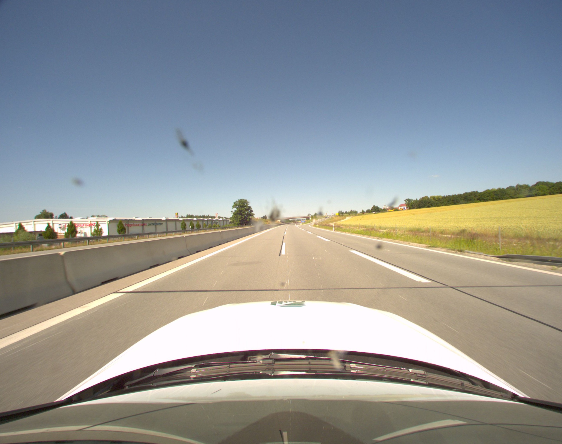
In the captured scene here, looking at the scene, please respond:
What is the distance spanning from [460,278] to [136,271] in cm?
960

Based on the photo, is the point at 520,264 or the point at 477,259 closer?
the point at 520,264

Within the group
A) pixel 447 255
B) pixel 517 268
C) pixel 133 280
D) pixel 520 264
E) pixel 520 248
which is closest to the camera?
pixel 133 280

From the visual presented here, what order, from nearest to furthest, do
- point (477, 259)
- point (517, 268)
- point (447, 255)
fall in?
1. point (517, 268)
2. point (477, 259)
3. point (447, 255)

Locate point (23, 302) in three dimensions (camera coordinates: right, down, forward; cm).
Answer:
(-502, 156, 405)

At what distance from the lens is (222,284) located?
17.2ft

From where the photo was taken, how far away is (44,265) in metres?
4.59

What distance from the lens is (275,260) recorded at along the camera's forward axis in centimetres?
844

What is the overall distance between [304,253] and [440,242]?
10461mm

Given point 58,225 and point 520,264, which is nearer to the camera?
point 520,264

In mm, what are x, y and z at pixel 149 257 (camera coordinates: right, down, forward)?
(-5147, 1369, 8002)

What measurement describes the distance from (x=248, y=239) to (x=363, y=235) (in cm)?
1196

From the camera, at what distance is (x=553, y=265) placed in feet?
22.7

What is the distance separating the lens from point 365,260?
822 centimetres

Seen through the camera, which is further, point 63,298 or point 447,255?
point 447,255

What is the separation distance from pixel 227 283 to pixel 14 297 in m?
3.90

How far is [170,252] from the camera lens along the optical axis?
947 centimetres

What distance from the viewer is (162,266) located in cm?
805

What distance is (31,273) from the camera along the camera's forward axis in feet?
14.2

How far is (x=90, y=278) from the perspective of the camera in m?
5.52

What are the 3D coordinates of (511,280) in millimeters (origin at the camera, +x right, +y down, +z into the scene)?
(5585, 1454, 5190)

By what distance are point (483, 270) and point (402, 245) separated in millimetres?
6561

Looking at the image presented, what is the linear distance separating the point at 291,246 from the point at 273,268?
21.3 ft
